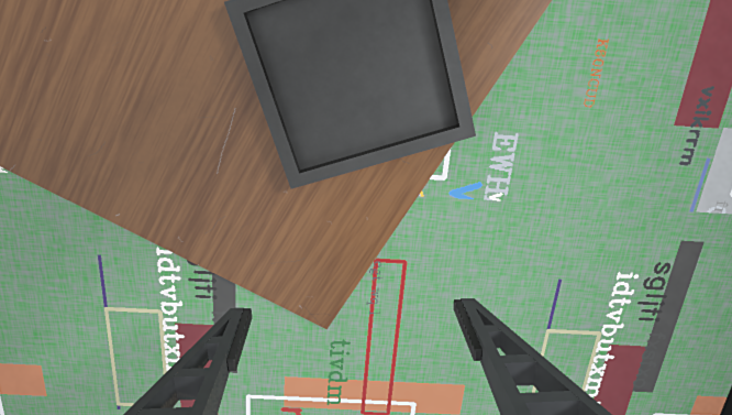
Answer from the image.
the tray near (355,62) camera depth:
251 mm.
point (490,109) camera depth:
268 mm.
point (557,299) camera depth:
314 mm.
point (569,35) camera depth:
255 mm.
